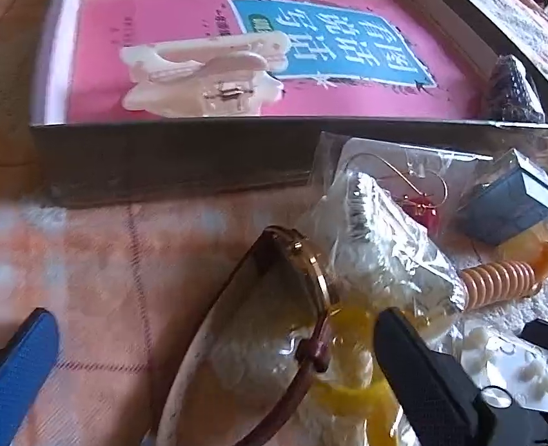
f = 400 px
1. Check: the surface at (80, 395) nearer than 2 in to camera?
no
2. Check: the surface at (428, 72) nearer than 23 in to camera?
yes
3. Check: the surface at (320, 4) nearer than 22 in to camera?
yes
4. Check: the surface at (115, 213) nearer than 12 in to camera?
yes
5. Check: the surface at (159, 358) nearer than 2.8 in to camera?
no
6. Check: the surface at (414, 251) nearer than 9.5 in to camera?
yes
